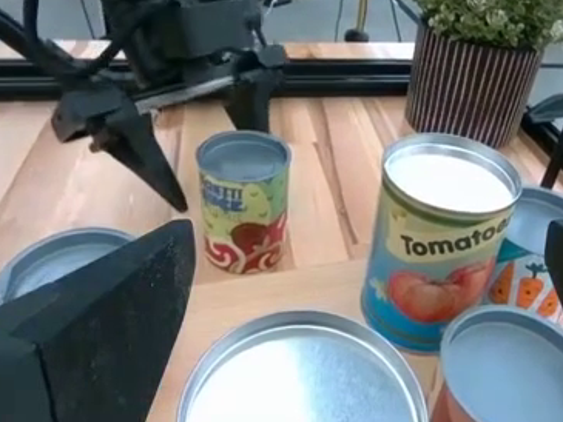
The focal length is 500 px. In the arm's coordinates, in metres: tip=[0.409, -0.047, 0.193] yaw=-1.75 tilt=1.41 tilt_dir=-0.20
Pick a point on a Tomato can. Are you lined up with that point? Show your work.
Tomato can: at (449, 193)
Where the gripper would land, going straight down: (349, 406)
Gap right in the image ≈ 0.050 m
Gap up in the image ≈ 0.107 m
Image right, in the arm's axes = (cos(yaw), sin(yaw)) = (cos(-1.75), sin(-1.75)) = (-0.178, -0.984)
Image up, in the arm's axes = (-sin(yaw), cos(yaw)) = (0.984, -0.178)
Move = gap right × image right + gap up × image up = 0.050 × (-0.178, -0.984) + 0.107 × (0.984, -0.178) = (0.096, -0.068) m
Goal = tip + move = (0.409, -0.047) + (0.096, -0.068) = (0.505, -0.115) m
Distance to move = √(0.096² + (-0.068)²) = 0.118 m
Lined up (within 0.02 m)? 0.118 ≥ 0.02, so no
